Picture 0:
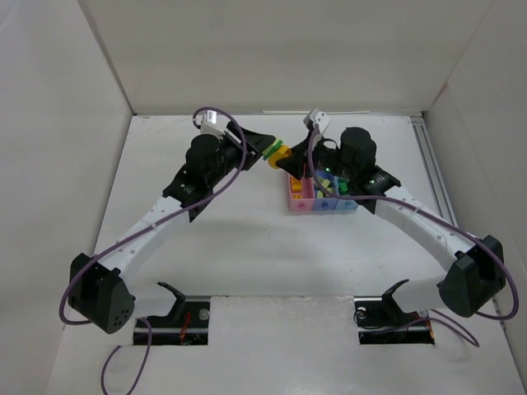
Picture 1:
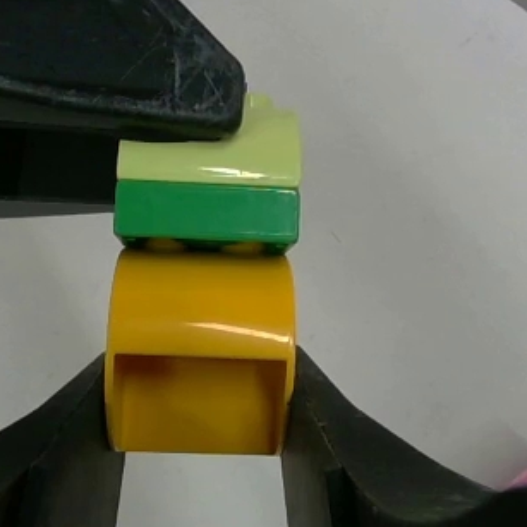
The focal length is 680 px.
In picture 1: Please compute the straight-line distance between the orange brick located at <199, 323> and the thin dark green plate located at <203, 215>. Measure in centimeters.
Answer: 1.9 centimetres.
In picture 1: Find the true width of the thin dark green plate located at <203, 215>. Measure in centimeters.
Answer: 1.0 centimetres.
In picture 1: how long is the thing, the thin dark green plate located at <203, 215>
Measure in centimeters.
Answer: 3.2 centimetres.
